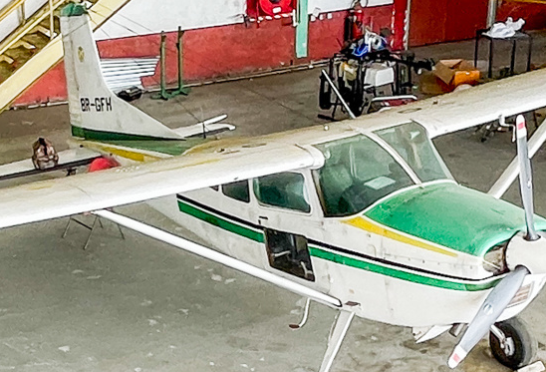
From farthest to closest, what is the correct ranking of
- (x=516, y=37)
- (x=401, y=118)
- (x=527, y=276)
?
(x=516, y=37) > (x=401, y=118) > (x=527, y=276)

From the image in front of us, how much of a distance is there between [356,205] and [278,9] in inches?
460

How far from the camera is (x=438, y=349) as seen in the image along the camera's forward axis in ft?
37.4

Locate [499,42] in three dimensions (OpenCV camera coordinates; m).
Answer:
(4.38, -2.76, 23.10)

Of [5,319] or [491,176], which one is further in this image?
[491,176]

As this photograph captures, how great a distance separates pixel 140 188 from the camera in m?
9.34

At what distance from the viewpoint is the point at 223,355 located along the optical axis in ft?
36.7

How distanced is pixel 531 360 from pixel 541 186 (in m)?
5.03

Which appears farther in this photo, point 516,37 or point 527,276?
point 516,37

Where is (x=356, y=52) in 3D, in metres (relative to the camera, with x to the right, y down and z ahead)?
(1.28, -2.06, 18.36)

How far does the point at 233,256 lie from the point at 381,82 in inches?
303

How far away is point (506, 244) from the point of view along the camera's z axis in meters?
8.99

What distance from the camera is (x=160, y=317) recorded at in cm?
1193

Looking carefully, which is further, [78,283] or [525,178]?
[78,283]

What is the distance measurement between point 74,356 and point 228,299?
75.9 inches

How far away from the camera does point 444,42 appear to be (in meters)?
23.1

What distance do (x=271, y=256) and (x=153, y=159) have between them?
2110 mm

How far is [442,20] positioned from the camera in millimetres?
22872

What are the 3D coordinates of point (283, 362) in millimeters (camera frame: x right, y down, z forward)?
(102, 1691, 11096)

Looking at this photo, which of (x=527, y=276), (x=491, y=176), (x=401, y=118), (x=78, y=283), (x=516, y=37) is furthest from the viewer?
(x=516, y=37)

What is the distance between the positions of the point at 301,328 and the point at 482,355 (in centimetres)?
181

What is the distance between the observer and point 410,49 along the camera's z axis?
22.7 metres

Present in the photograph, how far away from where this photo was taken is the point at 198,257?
1344 cm
